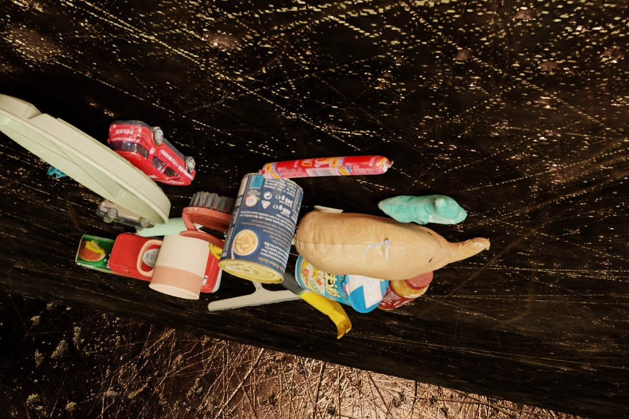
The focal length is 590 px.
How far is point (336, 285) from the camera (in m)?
0.800
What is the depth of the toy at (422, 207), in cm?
62.9
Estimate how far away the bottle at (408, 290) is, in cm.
89.0
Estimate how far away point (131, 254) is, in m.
1.032
